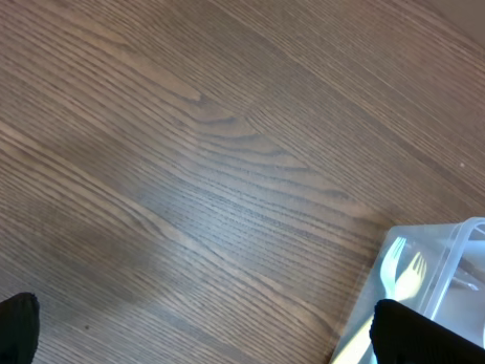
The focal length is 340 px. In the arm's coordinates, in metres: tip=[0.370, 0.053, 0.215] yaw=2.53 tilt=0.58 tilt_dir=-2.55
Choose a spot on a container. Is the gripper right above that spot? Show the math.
Container: at (482, 260)
Where the gripper would land: (149, 245)
Error right in the image ≈ 0.334 m
Error up in the image ≈ -0.014 m
Image right, in the arm's axes = (cos(yaw), sin(yaw)) = (cos(2.53), sin(2.53)) = (-0.819, 0.574)
Image up, in the arm's axes = (-sin(yaw), cos(yaw)) = (-0.574, -0.819)
Move = error right × image right + error up × image up = 0.334 × (-0.819, 0.574) + (-0.014) × (-0.574, -0.819) = (-0.266, 0.203) m
Target = tip + move = (0.370, 0.053) + (-0.266, 0.203) = (0.104, 0.256) m
Length of the move = √((-0.266)² + 0.203²) = 0.335 m
Lined up (within 0.02 m)? 0.335 ≥ 0.02, so no
